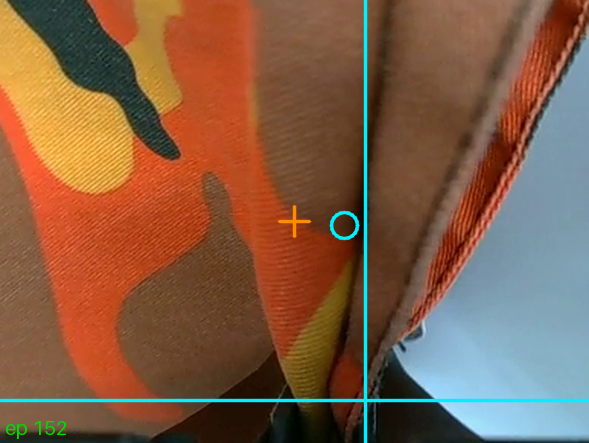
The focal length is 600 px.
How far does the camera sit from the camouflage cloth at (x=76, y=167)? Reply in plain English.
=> The camouflage cloth at (x=76, y=167) appears at a camera distance of 158 mm.
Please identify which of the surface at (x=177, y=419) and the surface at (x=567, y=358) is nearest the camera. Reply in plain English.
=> Between the surface at (x=567, y=358) and the surface at (x=177, y=419), the nearer to the camera turns out to be the surface at (x=177, y=419).
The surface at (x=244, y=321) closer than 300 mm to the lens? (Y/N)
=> Y
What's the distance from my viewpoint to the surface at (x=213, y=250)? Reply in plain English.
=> The surface at (x=213, y=250) is at a depth of 159 mm.
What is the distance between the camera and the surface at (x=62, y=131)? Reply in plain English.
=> Relative to the camera, the surface at (x=62, y=131) sits at a depth of 156 mm.
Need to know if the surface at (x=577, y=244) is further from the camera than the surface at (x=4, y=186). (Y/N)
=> Y
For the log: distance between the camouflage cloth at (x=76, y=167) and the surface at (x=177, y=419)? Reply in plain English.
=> The vector from the camouflage cloth at (x=76, y=167) to the surface at (x=177, y=419) has a length of 70 mm.
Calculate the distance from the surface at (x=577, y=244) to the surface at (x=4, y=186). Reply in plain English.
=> The surface at (x=577, y=244) and the surface at (x=4, y=186) sit about 173 mm from each other.
